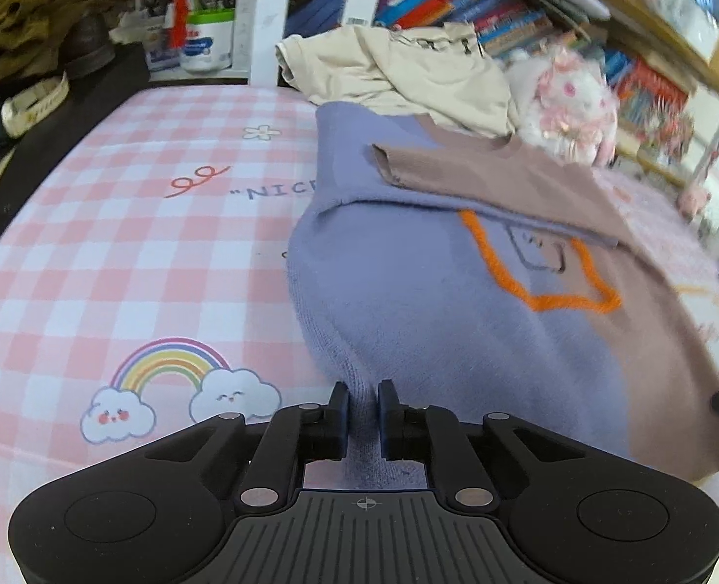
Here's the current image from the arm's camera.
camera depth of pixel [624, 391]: 177 millimetres.
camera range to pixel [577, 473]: 59 millimetres.
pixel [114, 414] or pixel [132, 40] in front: Pixel [114, 414].
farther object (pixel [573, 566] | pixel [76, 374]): Pixel [76, 374].
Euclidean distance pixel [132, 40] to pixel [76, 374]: 564 millimetres.
